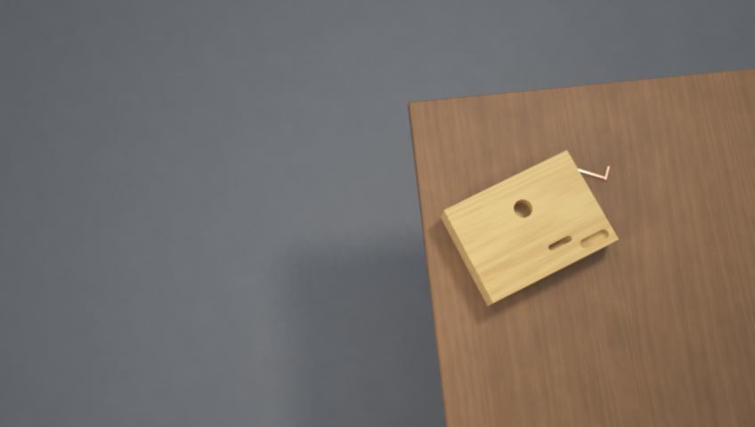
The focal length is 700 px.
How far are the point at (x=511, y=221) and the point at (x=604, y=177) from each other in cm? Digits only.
18
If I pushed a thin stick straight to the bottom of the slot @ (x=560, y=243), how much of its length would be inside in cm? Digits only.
2
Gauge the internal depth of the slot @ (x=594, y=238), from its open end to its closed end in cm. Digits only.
1
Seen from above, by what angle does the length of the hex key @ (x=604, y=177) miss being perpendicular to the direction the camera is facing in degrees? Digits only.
18
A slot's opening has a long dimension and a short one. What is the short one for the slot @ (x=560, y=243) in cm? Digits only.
1
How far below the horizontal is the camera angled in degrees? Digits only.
78
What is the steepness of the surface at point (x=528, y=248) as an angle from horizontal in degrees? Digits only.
0
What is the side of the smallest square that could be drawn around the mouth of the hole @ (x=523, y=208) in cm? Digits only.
3
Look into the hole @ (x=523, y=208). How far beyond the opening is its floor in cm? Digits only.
3
